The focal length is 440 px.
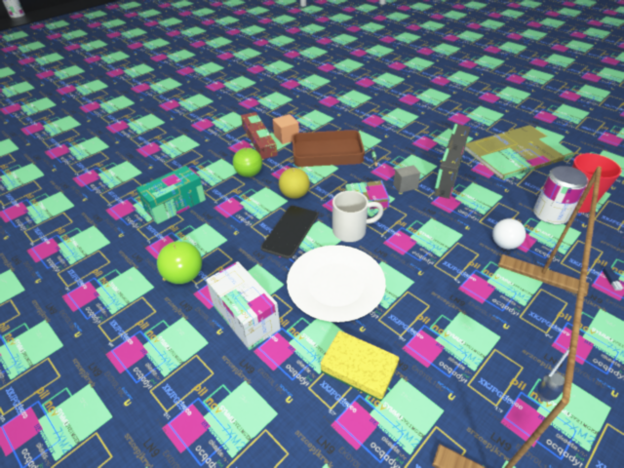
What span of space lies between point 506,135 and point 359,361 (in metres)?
0.83

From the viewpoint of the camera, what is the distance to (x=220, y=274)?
77.3 centimetres

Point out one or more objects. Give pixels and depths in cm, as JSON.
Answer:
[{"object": "ball", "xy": [509, 233], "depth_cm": 87.0}, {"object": "block", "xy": [407, 178], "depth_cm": 102.8}, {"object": "book", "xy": [517, 151], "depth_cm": 114.6}, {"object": "box", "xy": [451, 161], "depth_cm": 99.0}]

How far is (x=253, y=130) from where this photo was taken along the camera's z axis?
120.3 centimetres

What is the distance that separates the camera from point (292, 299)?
2.653 feet

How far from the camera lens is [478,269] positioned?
87.1 centimetres

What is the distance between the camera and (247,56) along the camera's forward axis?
166.4cm

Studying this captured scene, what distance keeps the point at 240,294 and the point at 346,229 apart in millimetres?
283

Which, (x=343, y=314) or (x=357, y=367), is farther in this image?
(x=343, y=314)

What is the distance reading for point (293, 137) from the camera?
3.887ft

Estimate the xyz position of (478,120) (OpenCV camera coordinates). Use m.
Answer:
(0.492, -0.336, 1.287)

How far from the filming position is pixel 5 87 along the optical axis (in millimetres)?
1512

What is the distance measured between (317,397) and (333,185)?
544 mm

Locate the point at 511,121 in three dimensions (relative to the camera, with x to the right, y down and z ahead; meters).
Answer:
(0.586, -0.331, 1.279)

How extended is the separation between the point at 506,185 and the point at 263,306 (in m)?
0.69

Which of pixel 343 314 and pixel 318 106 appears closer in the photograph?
pixel 343 314

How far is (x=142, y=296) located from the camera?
839 mm

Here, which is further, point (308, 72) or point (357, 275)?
point (308, 72)
